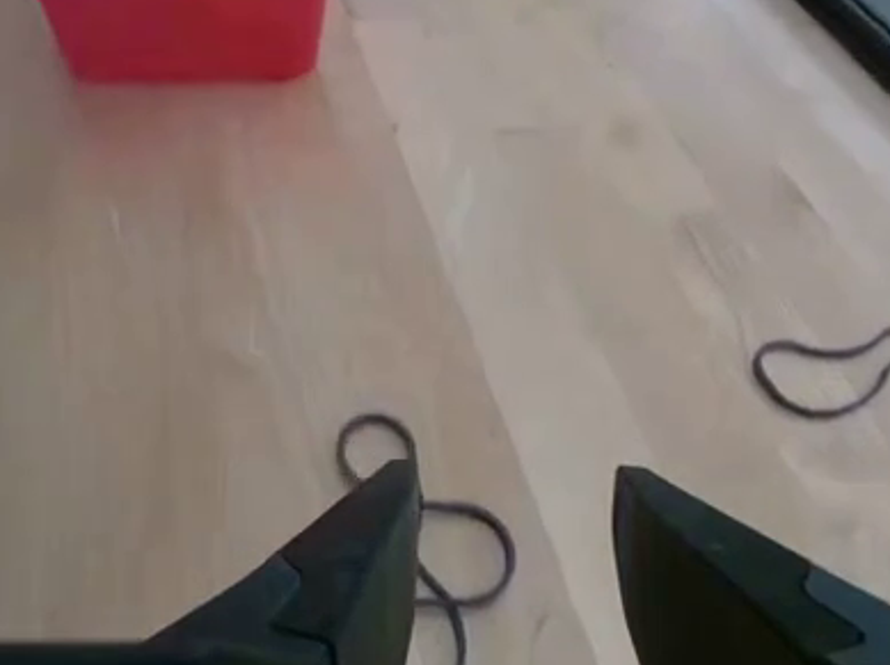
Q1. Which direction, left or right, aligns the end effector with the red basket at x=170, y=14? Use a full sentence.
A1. To grasp the red basket at x=170, y=14, the jaws have to slide left.

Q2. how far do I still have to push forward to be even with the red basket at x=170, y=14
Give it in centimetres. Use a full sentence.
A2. Along where the gripper points, the separation between its tips and the red basket at x=170, y=14 is 24.2 centimetres.

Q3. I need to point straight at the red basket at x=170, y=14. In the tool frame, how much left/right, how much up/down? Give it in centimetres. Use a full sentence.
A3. The gripper should go 13.0 centimetres to the left and 8.4 centimetres up.

